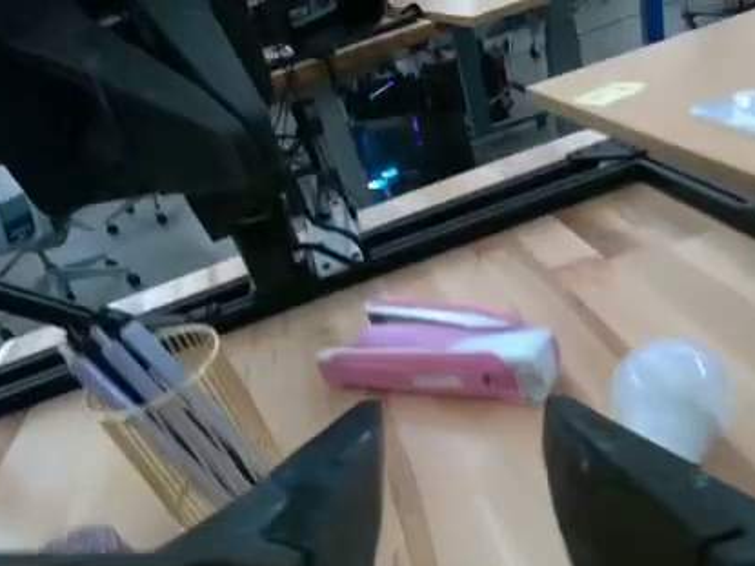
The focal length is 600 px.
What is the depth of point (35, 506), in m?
0.423
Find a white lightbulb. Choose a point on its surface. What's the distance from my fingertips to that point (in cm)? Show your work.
Where the fingertips would meet: pixel (473, 431), depth ~ 10.9 cm
White lightbulb: pixel (668, 383), depth ~ 29.3 cm
Ahead = object depth - fingertip depth = 29.3 - 10.9 = 18.4 cm
Right of the fingertips ~ 11.4 cm
Down from the fingertips ~ 0.8 cm
Total distance = sqrt(ahead**2 + right**2 + down**2) = sqrt(18.4**2 + 11.4**2 + 0.8**2) = 21.7 cm
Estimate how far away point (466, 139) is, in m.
2.704
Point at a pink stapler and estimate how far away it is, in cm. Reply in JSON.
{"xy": [430, 348], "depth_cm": 38.5}
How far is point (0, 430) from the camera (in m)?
0.530
